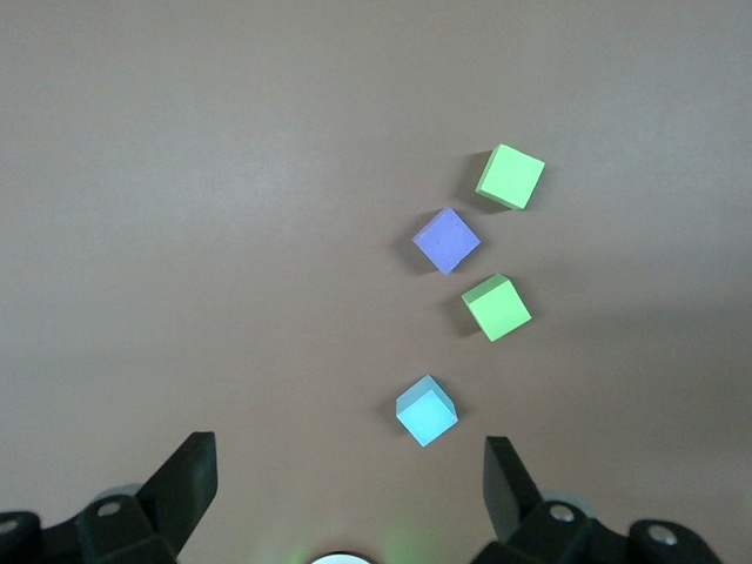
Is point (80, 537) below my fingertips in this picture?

Yes.

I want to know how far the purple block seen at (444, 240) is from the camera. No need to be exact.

~58 cm.

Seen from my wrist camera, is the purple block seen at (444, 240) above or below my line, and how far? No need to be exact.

Up by 8 cm.

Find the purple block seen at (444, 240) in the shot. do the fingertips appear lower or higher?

Lower.

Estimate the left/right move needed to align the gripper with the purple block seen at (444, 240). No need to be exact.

Right by 9 cm.

